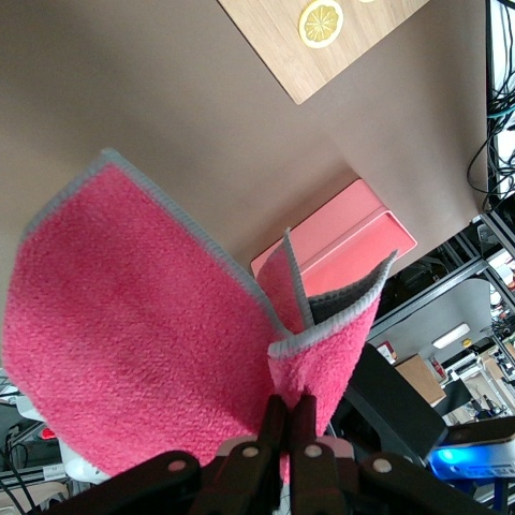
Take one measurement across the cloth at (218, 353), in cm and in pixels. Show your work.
True size: about 14.5 cm
Opposite edges: (12, 275), (339, 399)
Size in the image = sqrt((339 - 12)^2 + (399 - 275)^2) = 350 px
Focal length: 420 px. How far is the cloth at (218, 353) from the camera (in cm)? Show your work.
Depth = focal length * true size / size in the image = 420 * 14.5 / 350 = 17.4 cm
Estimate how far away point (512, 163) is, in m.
1.015
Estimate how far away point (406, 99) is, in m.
0.671
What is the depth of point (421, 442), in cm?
25.6
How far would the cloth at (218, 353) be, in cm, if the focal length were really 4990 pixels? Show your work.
Depth = focal length * true size / size in the image = 4990 * 14.5 / 350 = 206.7 cm
